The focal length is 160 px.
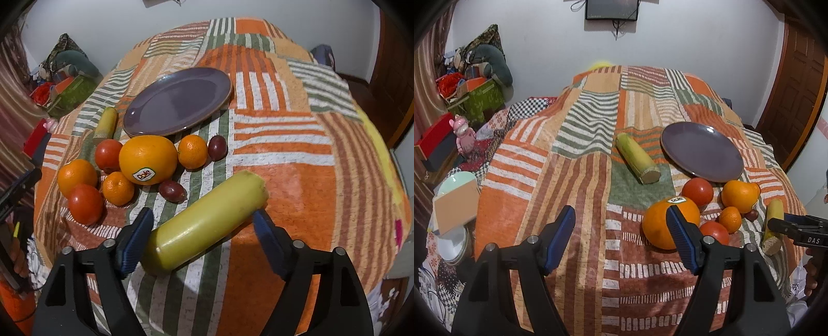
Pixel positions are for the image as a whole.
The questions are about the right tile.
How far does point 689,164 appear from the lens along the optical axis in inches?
10.77

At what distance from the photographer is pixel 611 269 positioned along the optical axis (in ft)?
0.484

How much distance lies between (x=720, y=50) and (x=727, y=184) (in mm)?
1628

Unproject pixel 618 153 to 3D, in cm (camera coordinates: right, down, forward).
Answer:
(-0.6, -2.4, 29.5)

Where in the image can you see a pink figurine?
(464, 136)

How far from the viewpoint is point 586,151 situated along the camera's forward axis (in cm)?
27.8

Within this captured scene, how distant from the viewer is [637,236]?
0.172 metres

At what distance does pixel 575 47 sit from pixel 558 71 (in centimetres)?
26.0

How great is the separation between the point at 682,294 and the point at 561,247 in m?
0.138

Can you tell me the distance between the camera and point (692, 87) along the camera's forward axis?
23.02 inches

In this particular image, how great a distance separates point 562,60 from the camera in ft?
3.459

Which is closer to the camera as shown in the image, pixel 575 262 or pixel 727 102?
pixel 575 262

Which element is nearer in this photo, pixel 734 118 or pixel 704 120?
pixel 704 120

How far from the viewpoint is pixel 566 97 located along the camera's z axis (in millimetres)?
407

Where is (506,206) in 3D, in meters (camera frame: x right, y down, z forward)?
(-0.171, 0.058, 0.183)

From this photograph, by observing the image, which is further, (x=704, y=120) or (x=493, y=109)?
(x=493, y=109)

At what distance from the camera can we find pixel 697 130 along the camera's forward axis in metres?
0.350

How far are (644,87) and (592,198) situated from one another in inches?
17.71

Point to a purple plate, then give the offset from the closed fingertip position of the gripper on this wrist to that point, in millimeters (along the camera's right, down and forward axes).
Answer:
(702, 152), offset (169, -64, 171)

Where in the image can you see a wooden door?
(799, 85)
